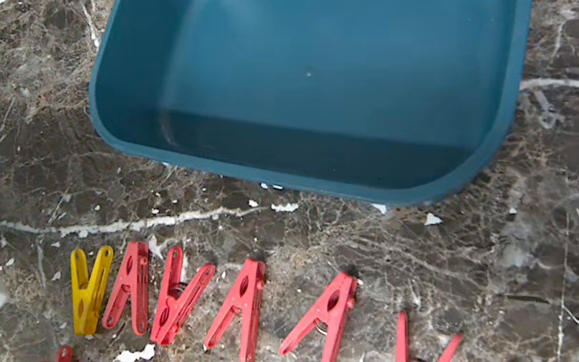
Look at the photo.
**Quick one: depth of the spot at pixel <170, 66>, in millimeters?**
About 350 mm

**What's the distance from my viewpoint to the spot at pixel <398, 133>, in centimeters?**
About 28.6 cm

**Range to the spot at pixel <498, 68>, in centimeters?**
About 27.2 cm

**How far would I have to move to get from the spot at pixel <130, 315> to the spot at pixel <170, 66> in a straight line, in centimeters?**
About 16.7 cm

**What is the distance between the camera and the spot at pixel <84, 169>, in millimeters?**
About 372 mm

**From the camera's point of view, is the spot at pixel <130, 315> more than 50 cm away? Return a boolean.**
False

